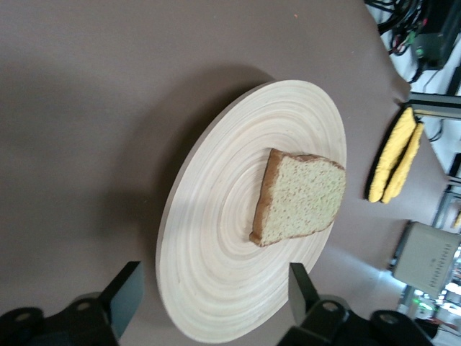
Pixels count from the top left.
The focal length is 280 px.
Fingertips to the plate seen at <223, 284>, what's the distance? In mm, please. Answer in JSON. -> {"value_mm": 166}
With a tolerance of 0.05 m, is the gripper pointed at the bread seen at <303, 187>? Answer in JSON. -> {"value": false}
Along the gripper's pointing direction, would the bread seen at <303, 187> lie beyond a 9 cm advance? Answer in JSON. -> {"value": true}
